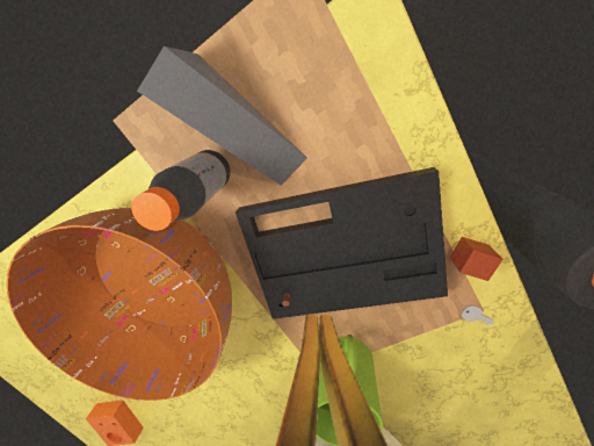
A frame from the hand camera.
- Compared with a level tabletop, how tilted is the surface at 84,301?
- ~69 deg
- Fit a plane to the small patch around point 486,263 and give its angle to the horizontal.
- ~0 deg
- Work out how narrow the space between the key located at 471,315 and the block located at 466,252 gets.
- ~5.5 cm
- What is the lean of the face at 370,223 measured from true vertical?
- ~90 deg
